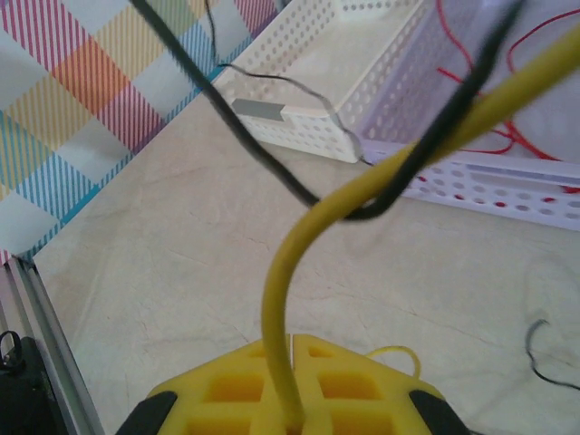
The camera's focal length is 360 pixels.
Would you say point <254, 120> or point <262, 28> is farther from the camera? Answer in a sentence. Of point <254, 120> and point <262, 28>, the camera is farther from point <262, 28>.
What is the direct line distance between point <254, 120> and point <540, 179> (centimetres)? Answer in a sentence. distance from point <254, 120> to point <540, 179> is roughly 29.2 centimeters
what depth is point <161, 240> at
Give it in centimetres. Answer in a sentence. The z-distance from the camera to point <161, 240> is 45.5 centimeters.
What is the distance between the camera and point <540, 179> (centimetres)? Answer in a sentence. Relative to the camera, point <540, 179> sits at a depth of 21.8 centimeters.
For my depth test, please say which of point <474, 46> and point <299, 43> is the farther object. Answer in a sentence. Of point <474, 46> and point <299, 43>, the one with the larger depth is point <299, 43>.
